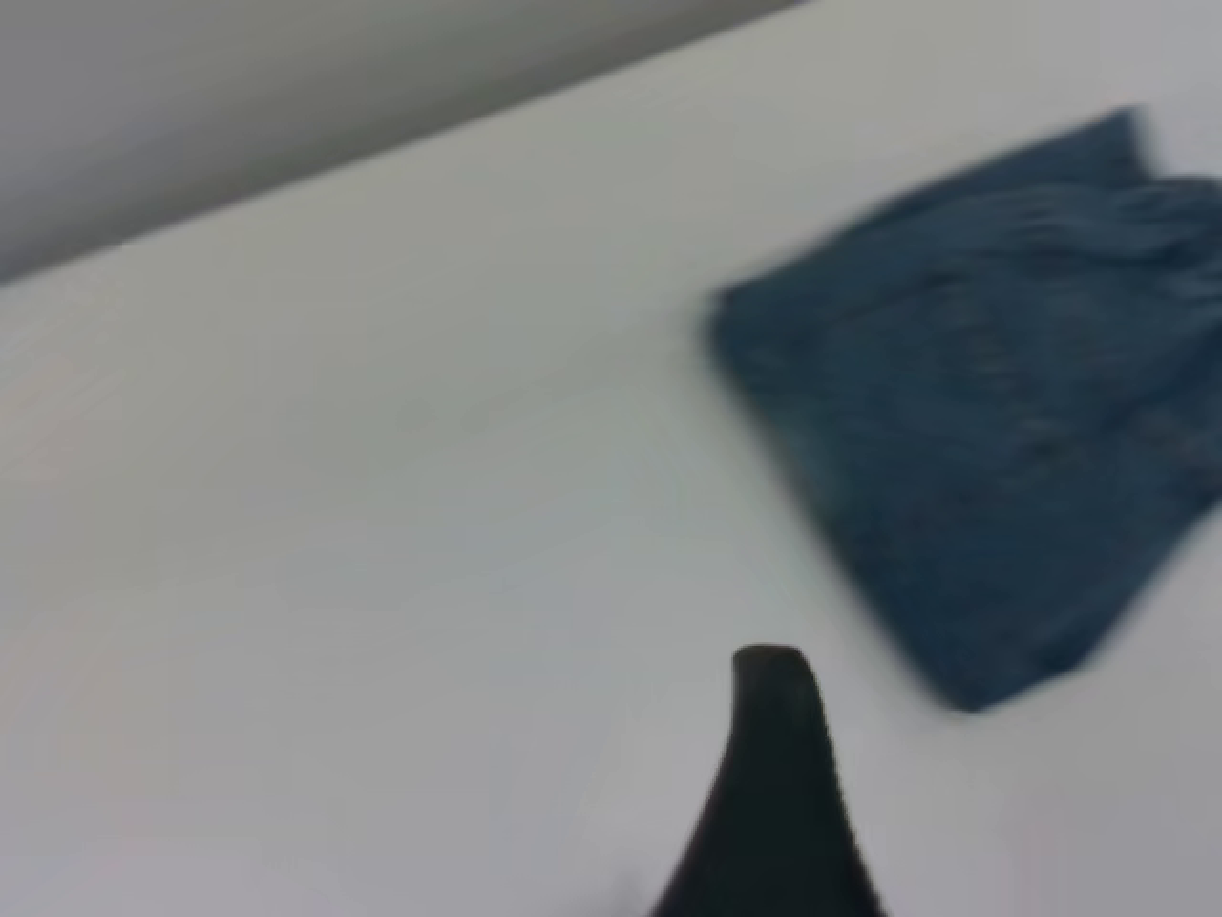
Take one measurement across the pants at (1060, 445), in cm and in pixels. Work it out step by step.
Actual span ≈ 23.6 cm
Endpoints: (924, 188), (1138, 592)
Span in the image = √((1138 - 924)² + (592 - 188)²) = 457 px
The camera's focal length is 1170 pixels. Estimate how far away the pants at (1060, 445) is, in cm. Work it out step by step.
Depth = focal length · actual span / span in the image = 1170 · 23.6 / 457 = 60.4 cm
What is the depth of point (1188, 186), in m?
0.60
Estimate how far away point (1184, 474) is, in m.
0.55
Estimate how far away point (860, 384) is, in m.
0.58
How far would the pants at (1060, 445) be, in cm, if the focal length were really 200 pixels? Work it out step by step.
Depth = focal length · actual span / span in the image = 200 · 23.6 / 457 = 10.3 cm
